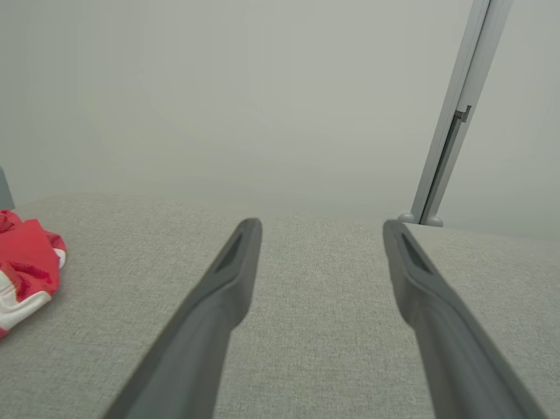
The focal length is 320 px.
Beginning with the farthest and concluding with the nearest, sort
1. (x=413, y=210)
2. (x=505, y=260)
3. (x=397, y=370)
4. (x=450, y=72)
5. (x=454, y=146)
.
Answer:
(x=413, y=210)
(x=454, y=146)
(x=450, y=72)
(x=505, y=260)
(x=397, y=370)

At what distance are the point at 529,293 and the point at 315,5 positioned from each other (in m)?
0.573

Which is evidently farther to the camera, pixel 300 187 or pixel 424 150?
pixel 300 187

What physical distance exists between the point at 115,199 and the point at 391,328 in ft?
1.287

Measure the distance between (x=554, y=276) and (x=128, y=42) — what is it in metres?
0.807

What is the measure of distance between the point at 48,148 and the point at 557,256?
1009 mm

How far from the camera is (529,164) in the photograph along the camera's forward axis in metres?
0.629

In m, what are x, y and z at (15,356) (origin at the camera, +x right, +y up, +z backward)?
(-0.177, -0.099, -0.236)

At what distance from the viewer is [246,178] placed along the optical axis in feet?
2.470

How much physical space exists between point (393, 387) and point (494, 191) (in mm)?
644

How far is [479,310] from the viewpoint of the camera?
10.84 inches

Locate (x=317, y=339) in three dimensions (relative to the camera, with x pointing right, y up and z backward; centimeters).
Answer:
(2.9, -10.1, -24.7)

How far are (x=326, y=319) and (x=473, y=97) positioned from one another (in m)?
0.581

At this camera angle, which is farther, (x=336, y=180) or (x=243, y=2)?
(x=336, y=180)

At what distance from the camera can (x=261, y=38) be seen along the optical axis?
0.613m

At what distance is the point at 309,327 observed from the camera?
10.11 inches

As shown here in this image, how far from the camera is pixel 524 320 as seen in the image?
10.37 inches

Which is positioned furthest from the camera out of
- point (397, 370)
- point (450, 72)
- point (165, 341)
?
point (450, 72)

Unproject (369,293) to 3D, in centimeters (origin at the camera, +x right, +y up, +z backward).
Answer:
(8.5, -8.0, -29.4)

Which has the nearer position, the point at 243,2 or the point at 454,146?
the point at 243,2

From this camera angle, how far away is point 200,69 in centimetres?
65.8

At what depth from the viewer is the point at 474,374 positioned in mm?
53

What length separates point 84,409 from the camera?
20.3 centimetres
